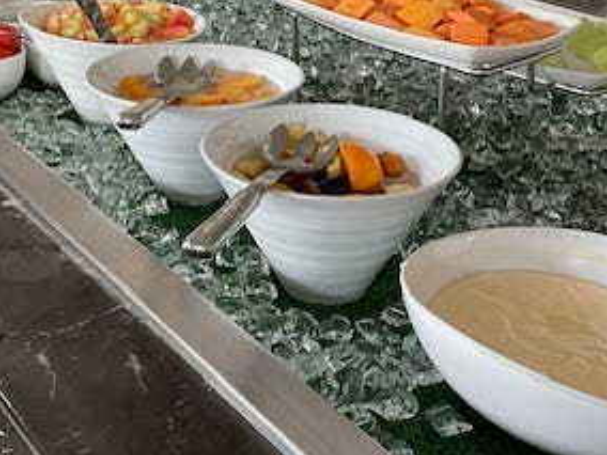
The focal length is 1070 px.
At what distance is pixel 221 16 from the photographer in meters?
1.50

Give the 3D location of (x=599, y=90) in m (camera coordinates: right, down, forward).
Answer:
(0.31, -0.14, 1.10)

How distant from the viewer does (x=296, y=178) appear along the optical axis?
0.84 m

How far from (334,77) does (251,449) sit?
0.68m

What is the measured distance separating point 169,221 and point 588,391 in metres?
0.43

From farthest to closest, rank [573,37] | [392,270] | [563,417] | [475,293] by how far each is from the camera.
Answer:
[573,37] > [392,270] > [475,293] > [563,417]

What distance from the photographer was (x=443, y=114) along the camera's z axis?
1.10 m

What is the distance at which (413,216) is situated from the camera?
80 cm

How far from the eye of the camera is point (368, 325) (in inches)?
31.5

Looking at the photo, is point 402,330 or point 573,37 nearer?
point 402,330

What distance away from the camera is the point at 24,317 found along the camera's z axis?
0.82 meters

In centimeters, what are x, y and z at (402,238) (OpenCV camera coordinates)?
(8, 1, 82)

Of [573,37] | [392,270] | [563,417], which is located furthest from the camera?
[573,37]

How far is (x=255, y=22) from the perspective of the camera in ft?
4.81

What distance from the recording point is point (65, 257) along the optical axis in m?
0.90

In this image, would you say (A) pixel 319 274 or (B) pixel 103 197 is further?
(B) pixel 103 197

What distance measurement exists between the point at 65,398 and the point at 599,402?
35 cm

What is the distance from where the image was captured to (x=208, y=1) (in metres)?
1.58

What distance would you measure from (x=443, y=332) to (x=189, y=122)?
1.16ft

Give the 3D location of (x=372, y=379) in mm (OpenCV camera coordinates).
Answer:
(47, 101, 735)

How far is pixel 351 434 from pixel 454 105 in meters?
0.61

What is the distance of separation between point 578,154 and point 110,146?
0.48 m
